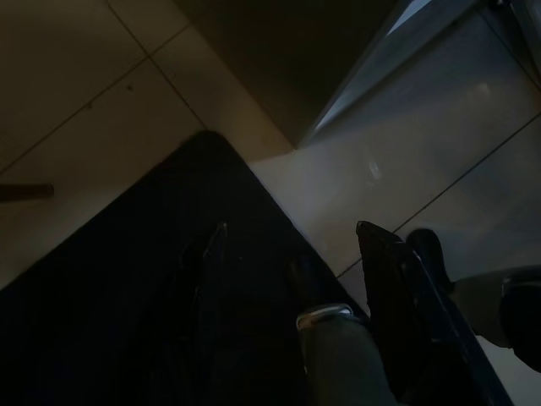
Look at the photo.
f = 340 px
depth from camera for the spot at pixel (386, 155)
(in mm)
656mm.
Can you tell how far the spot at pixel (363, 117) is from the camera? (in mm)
651mm.
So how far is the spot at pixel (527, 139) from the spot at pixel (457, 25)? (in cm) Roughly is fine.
26cm.
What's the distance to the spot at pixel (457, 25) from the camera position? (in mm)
647mm.
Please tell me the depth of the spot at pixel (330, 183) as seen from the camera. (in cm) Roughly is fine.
66cm.
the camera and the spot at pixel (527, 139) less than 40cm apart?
No.
